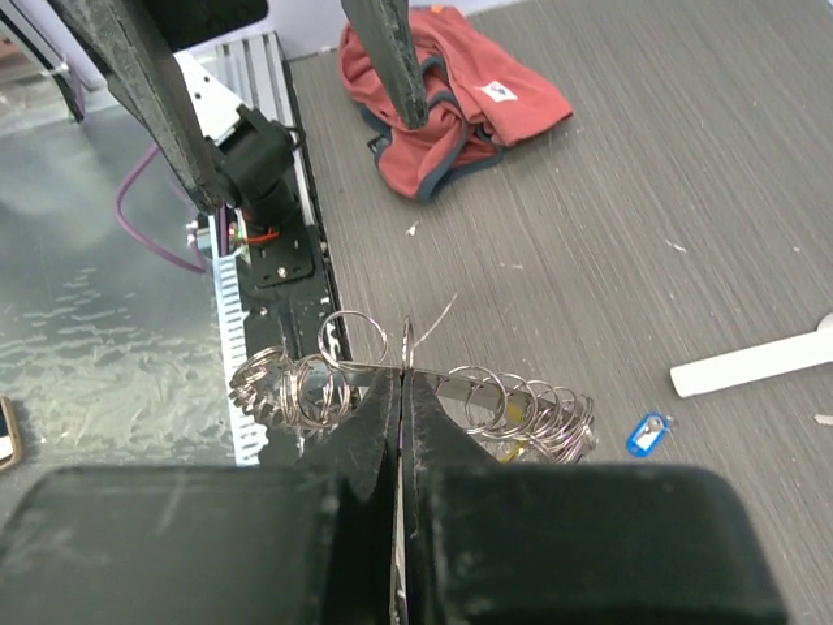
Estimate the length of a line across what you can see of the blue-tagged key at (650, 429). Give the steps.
Actual size ~ 4.9 cm
Opposite edges: (631, 454), (662, 416)
Size in pixels = sqrt((662 - 631)**2 + (454 - 416)**2) = 49 px
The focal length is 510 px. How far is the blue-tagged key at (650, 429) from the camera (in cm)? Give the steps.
Depth = focal length * actual size / size in pixels = 510 * 4.9 / 49 = 51.0 cm
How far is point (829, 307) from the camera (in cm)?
51.4
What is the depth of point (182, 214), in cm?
63.3
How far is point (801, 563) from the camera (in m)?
0.43
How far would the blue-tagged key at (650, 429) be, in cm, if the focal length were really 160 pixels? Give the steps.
Depth = focal length * actual size / size in pixels = 160 * 4.9 / 49 = 16.0 cm
